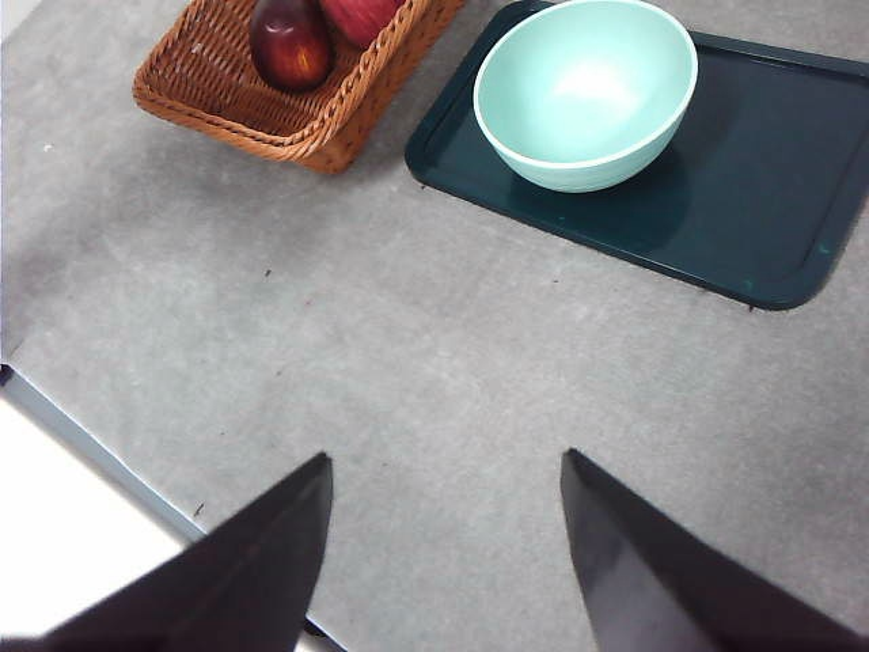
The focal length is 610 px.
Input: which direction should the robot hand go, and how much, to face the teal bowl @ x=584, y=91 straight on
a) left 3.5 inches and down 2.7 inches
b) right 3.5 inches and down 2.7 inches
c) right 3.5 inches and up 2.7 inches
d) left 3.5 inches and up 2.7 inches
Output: c
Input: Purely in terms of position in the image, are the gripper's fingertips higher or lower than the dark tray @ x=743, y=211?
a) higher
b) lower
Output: b
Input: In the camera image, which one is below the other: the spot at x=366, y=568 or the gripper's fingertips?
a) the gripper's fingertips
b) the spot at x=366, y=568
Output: b
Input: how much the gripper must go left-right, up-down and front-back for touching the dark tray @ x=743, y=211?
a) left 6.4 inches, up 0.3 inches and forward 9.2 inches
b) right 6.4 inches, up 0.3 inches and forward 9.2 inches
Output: b
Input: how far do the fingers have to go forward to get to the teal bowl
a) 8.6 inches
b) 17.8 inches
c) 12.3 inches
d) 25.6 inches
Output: c
